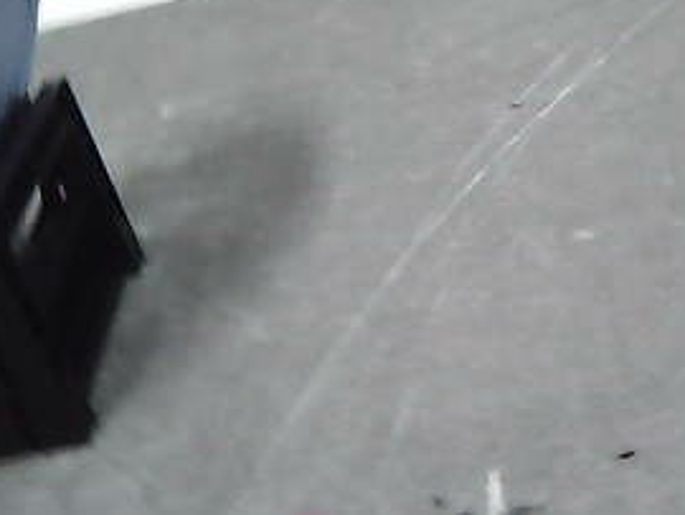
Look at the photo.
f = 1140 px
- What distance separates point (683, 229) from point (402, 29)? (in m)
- 0.279m
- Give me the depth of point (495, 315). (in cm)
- 37.7cm
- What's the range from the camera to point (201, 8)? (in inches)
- 29.4in
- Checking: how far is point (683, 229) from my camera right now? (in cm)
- 39.1cm
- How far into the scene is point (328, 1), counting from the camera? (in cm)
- 69.9cm
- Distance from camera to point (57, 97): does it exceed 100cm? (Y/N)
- N
